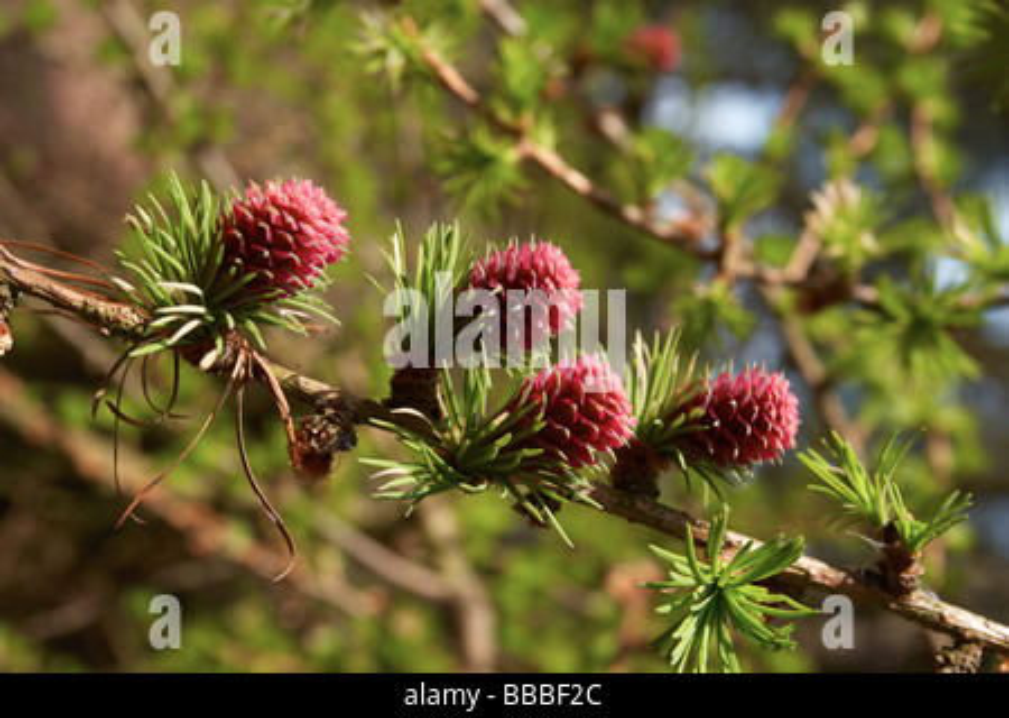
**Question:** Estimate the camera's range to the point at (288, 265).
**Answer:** ~119 millimetres

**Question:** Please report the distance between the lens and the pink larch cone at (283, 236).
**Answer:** ~117 millimetres

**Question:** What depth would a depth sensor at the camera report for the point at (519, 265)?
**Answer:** ~119 millimetres

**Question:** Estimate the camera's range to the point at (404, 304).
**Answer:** ~125 millimetres

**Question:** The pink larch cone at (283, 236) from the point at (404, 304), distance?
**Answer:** ~16 millimetres

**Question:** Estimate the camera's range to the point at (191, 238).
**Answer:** ~121 millimetres

